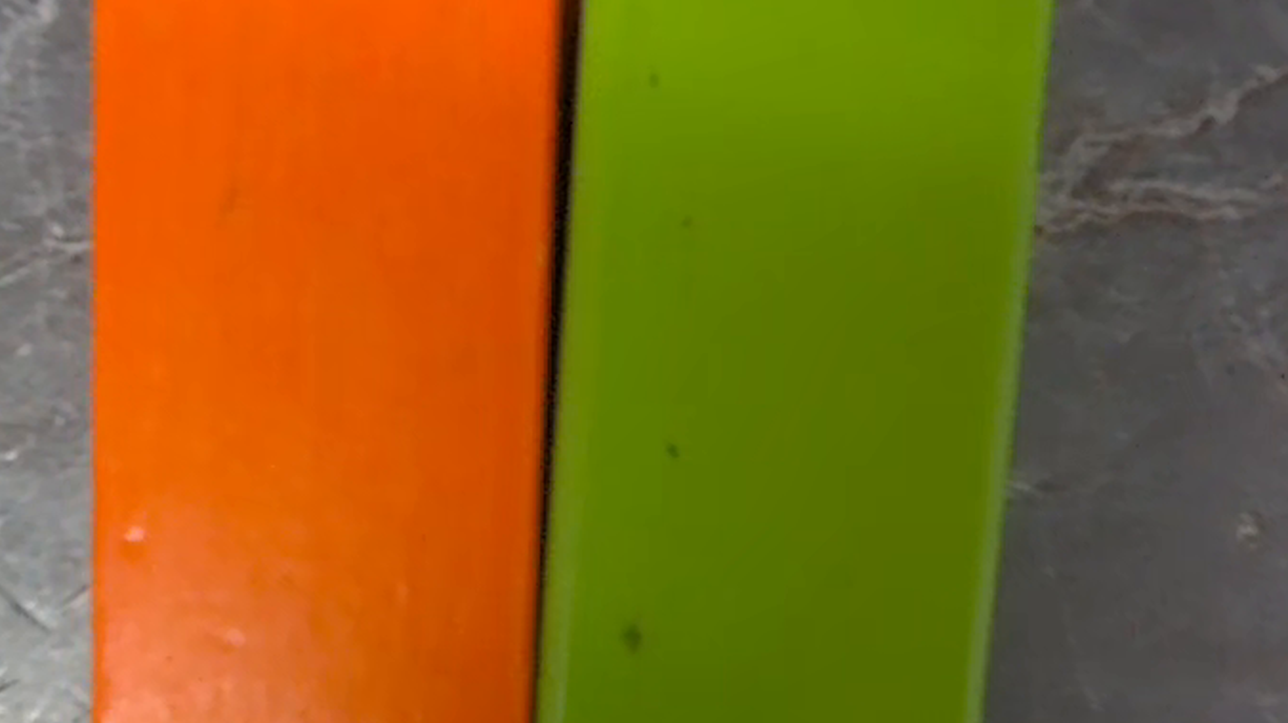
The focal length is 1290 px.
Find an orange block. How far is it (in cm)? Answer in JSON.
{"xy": [319, 353], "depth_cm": 8.5}
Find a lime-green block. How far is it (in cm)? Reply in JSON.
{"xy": [783, 435], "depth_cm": 8.4}
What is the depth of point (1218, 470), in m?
0.12
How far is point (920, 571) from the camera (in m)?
0.08
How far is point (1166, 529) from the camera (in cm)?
11.7
